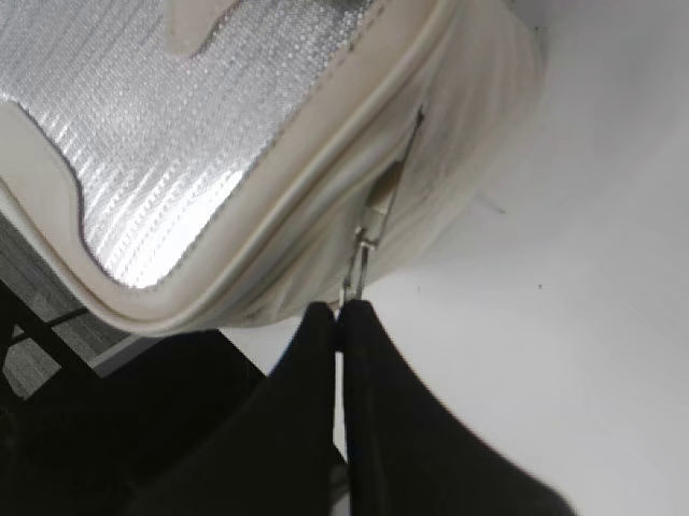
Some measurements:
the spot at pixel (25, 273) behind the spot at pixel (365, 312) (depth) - 119 cm
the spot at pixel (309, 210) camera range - 13 cm
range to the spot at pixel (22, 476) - 34 cm
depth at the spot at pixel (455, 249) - 24 cm
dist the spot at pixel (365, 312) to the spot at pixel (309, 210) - 3 cm
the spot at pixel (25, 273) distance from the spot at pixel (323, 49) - 143 cm
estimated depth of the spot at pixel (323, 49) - 12 cm
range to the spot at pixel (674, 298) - 21 cm
